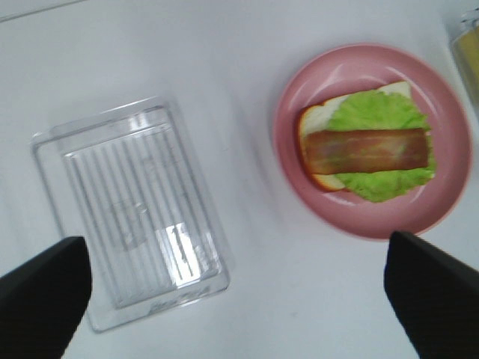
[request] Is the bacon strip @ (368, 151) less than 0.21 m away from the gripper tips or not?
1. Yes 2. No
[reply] 2. No
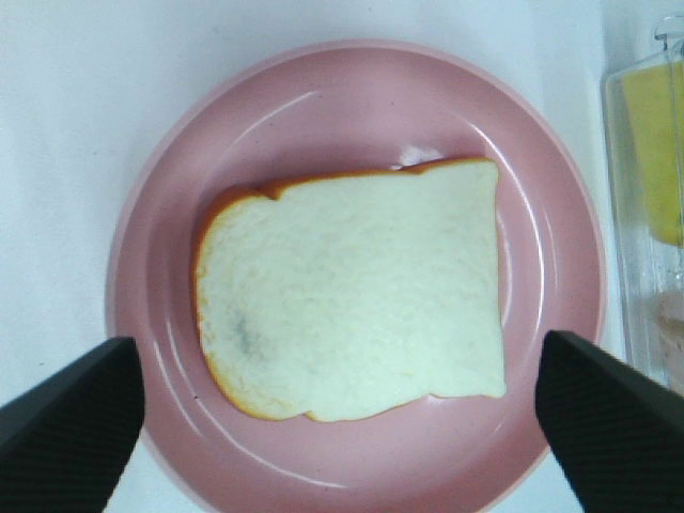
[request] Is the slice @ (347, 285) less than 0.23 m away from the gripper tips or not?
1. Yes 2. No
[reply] 1. Yes
